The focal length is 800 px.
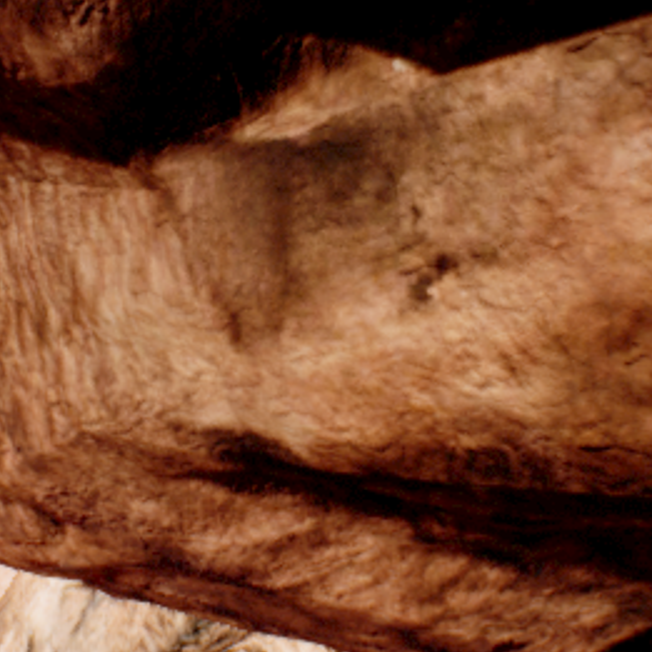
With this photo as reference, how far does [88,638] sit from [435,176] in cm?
1485

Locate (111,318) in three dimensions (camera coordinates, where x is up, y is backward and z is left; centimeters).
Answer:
(5, -392, 107)

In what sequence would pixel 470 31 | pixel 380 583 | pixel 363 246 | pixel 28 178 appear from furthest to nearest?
pixel 380 583, pixel 28 178, pixel 363 246, pixel 470 31

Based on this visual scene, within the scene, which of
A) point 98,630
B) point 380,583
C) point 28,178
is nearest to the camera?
point 28,178

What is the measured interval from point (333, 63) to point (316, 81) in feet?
0.34

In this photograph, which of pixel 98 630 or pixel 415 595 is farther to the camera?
pixel 98 630

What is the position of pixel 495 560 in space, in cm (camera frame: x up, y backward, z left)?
(-136, -525, -99)

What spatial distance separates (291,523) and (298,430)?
1.36 metres

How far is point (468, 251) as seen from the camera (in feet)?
9.81

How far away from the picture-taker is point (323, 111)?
327 cm

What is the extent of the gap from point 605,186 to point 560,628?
13.7ft

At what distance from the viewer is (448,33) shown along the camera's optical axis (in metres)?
2.91

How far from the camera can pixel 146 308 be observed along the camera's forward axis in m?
3.74

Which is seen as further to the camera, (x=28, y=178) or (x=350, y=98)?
(x=28, y=178)

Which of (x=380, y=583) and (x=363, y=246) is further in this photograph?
(x=380, y=583)

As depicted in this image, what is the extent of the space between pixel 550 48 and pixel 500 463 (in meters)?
1.58

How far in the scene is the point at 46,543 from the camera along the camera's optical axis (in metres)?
5.55

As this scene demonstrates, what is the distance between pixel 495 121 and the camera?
113 inches

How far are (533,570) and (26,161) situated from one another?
385 centimetres

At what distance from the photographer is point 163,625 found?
16.6 meters

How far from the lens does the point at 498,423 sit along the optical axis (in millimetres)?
3175

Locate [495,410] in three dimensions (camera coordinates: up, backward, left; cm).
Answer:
(-29, -314, -62)

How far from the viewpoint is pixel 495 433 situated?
322 centimetres
